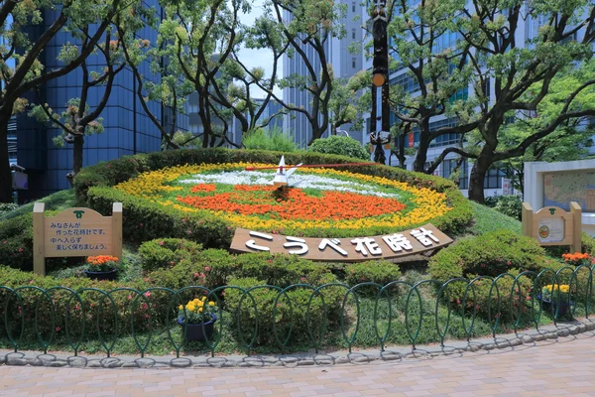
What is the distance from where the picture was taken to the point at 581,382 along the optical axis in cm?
447

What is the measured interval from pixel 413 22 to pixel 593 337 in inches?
641

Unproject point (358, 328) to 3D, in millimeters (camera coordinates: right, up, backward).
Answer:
(696, -1477, -5605)

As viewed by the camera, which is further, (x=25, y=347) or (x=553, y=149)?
(x=553, y=149)

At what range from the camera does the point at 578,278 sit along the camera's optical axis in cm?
696

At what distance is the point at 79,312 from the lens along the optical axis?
17.7ft

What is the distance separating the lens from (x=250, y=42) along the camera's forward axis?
2175 cm

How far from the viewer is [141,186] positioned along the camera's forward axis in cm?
1075

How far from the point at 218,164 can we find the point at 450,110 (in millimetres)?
11305

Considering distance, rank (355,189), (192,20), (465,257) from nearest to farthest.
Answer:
1. (465,257)
2. (355,189)
3. (192,20)

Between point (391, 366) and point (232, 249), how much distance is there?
3170 millimetres

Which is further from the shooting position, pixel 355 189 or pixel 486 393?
pixel 355 189

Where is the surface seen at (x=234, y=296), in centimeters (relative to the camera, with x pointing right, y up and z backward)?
(-71, -109, -550)

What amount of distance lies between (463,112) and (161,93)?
1380cm

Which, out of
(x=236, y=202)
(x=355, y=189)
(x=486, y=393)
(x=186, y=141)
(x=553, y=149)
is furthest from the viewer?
(x=186, y=141)

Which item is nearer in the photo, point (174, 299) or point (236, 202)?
point (174, 299)

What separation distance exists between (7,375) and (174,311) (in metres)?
1.81

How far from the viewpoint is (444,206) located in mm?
10492

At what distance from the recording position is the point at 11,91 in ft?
44.4

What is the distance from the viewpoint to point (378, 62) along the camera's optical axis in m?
15.6

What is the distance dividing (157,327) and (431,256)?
175 inches

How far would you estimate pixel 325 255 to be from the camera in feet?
24.0

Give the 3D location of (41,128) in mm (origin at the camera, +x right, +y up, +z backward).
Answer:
(-19523, 5325, -37406)
